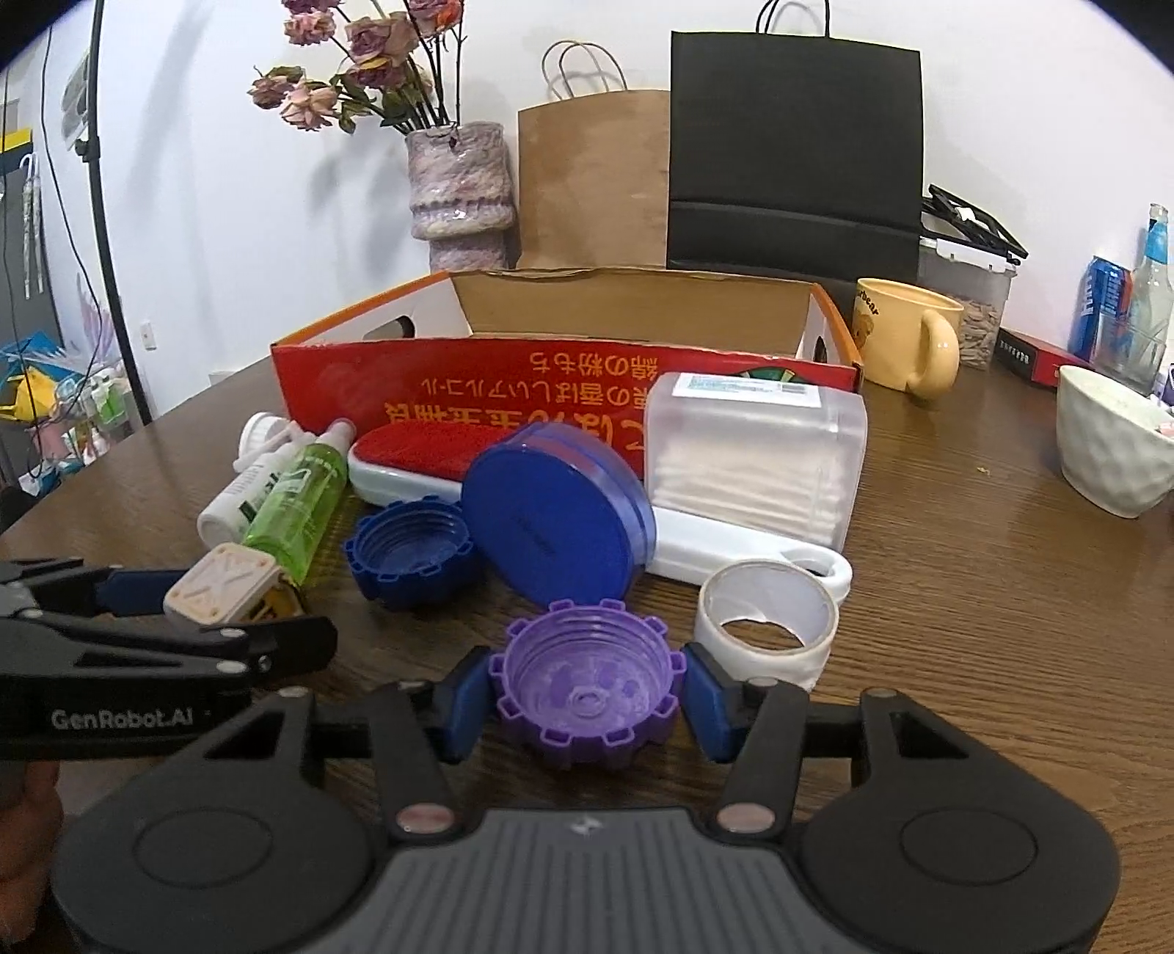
[request] If you read the image row by row starting at the top edge, which of the yellow mug or the purple round disc comes up first?
[reply] the yellow mug
[request] Would the camera flash's light be stronger by the time it reached the purple round disc than at the yellow mug?
[reply] yes
[request] Would shifting the yellow mug to the right, in the camera's view, reduce its clearance from the purple round disc?
[reply] no
[request] Using a camera frame where z increases straight out from the lens, is the z value of the yellow mug smaller than that of the purple round disc?
[reply] no
[request] If the purple round disc were turned to face the yellow mug, would it be facing to the left or right in the photo?
[reply] right
